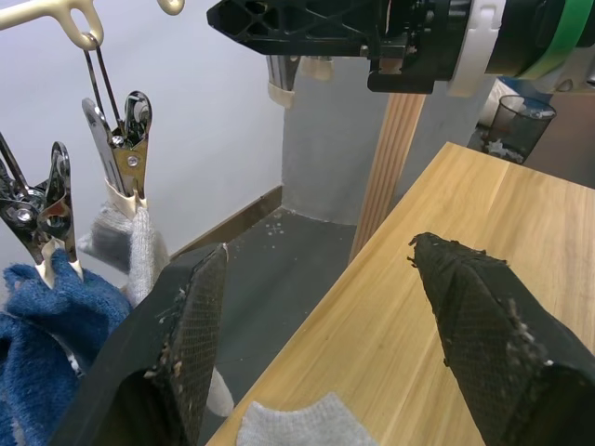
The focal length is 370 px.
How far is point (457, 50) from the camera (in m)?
0.137
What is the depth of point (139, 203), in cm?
17.4
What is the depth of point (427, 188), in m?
0.486
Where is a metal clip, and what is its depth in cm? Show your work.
Location: (123, 146)
Edges: (91, 132), (151, 112)
Size in the image = sqrt((151 - 91)^2 + (132 - 112)^2) = 63 px
Real size ≈ 2.7 cm
Depth = focal length * real size / size in the image = 370 * 2.7 / 63 = 15.9 cm
